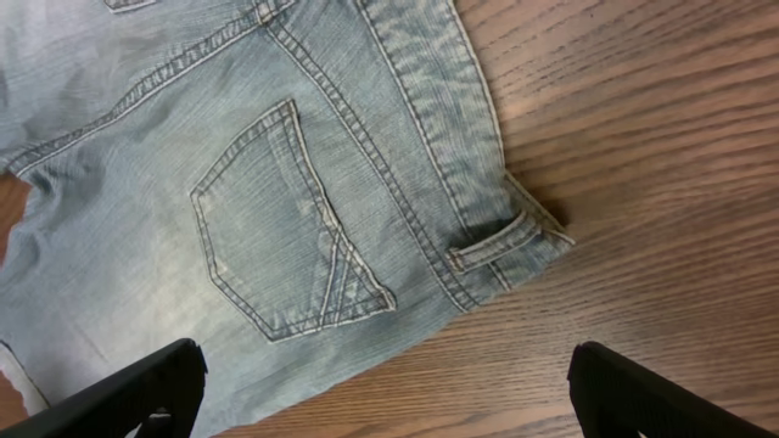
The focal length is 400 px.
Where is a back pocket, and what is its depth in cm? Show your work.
Pixel: (290, 273)
Edge pixels: (229, 145), (322, 328)
Size in the image = sqrt((322 - 229)^2 + (328 - 145)^2) = 205 px
Real size ≈ 13.3 cm
Depth = focal length * real size / size in the image = 400 * 13.3 / 205 = 26.0 cm
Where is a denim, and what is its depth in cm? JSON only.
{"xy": [280, 213], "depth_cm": 25.2}
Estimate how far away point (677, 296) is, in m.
0.186
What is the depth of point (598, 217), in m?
0.191
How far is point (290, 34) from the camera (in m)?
0.225
